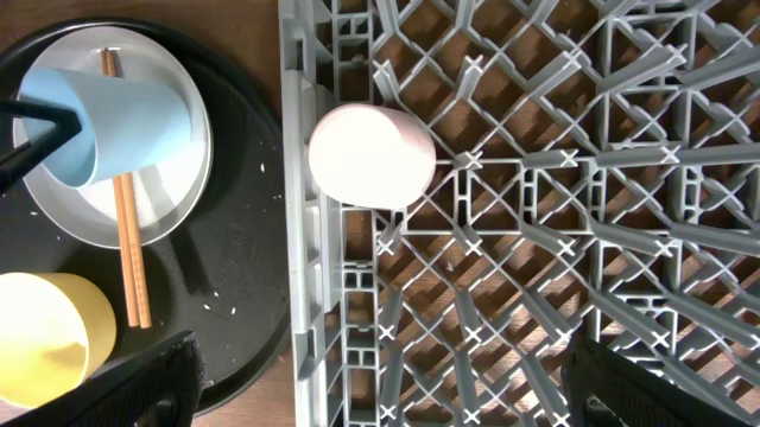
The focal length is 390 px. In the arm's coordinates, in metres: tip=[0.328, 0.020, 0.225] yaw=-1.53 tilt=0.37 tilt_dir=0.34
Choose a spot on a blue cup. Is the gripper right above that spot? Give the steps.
Blue cup: pixel (122, 121)
Going straight down, the gripper lands at: (408, 237)
Error right in the image ≈ -0.190 m
Error up in the image ≈ 0.084 m
Image right, in the arm's axes = (cos(yaw), sin(yaw)) = (cos(-1.53), sin(-1.53)) = (0.041, -0.999)
Image up, in the arm's axes = (-sin(yaw), cos(yaw)) = (0.999, 0.041)
Move = error right × image right + error up × image up = -0.190 × (0.041, -0.999) + 0.084 × (0.999, 0.041) = (0.076, 0.193) m
Target = tip + move = (0.328, 0.020) + (0.076, 0.193) = (0.404, 0.213) m
Length of the move = √(0.076² + 0.193²) = 0.207 m
Lined up (within 0.02 m)? 0.207 ≥ 0.02, so no
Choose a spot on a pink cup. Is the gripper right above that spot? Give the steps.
Pink cup: pixel (372, 154)
Going straight down, the gripper lands at: (408, 237)
Error right in the image ≈ -0.018 m
Error up in the image ≈ 0.059 m
Image right, in the arm's axes = (cos(yaw), sin(yaw)) = (cos(-1.53), sin(-1.53)) = (0.041, -0.999)
Image up, in the arm's axes = (-sin(yaw), cos(yaw)) = (0.999, 0.041)
Move = error right × image right + error up × image up = -0.018 × (0.041, -0.999) + 0.059 × (0.999, 0.041) = (0.058, 0.020) m
Target = tip + move = (0.328, 0.020) + (0.058, 0.020) = (0.386, 0.040) m
Length of the move = √(0.058² + 0.020²) = 0.061 m
Lined up (within 0.02 m)? 0.061 ≥ 0.02, so no
